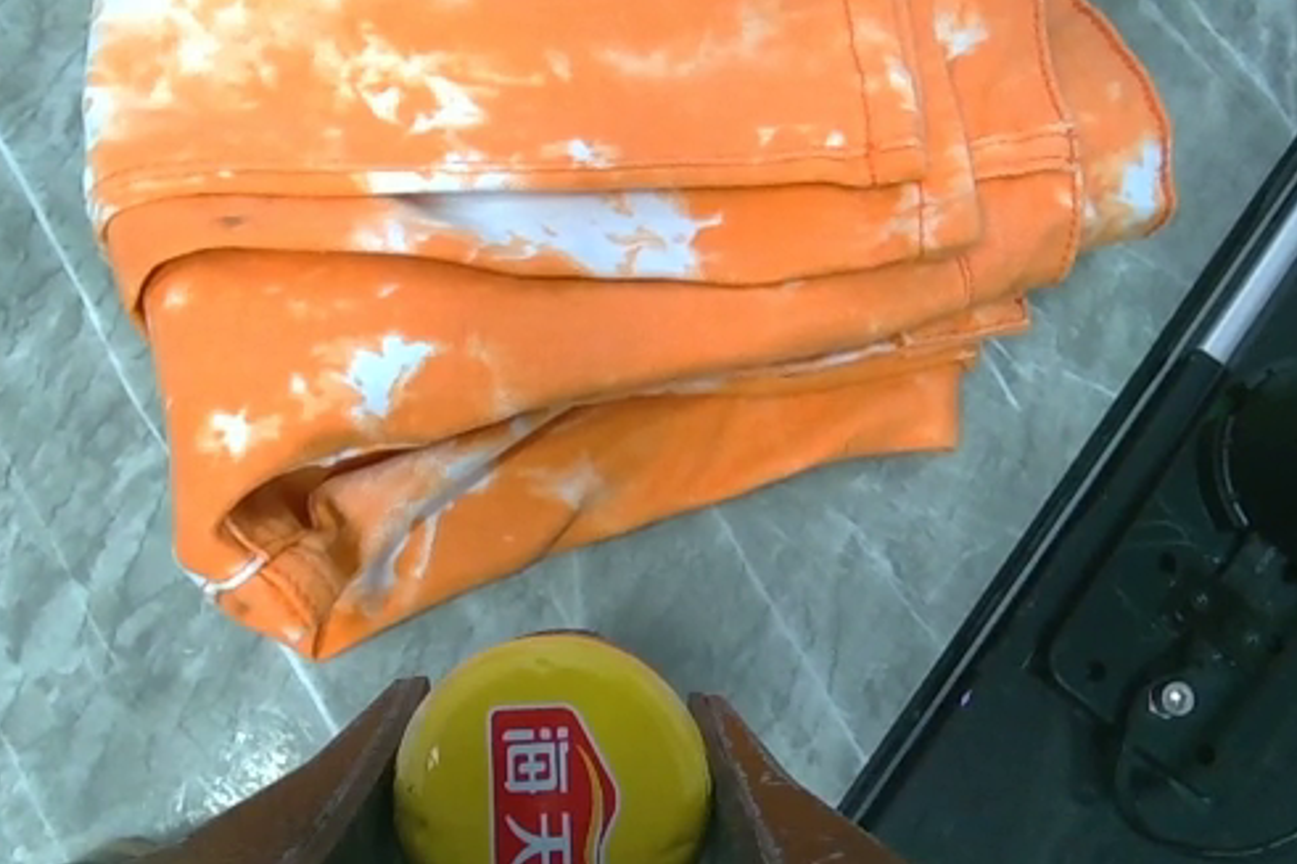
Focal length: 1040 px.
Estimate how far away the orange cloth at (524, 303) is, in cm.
28.6
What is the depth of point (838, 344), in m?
0.280
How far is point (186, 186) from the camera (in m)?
0.258
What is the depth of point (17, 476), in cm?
29.1
